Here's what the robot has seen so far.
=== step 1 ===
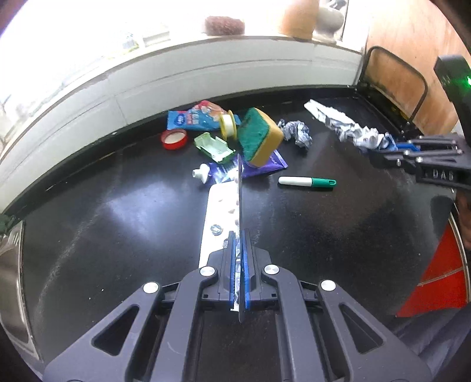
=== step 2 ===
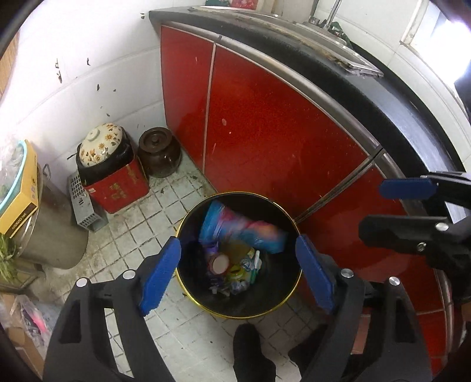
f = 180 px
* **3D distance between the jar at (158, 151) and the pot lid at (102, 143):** 10.3 in
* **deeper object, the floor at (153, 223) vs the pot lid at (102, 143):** The floor
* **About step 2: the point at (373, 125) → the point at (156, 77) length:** 32.3 in
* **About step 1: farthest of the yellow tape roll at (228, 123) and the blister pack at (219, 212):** The yellow tape roll
